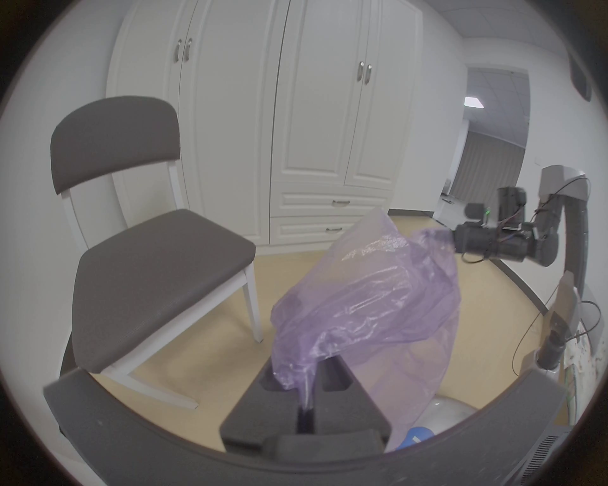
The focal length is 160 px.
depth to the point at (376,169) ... 85 cm
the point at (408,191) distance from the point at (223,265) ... 212 cm
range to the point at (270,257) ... 98 cm
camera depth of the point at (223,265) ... 27 cm
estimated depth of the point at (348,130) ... 69 cm
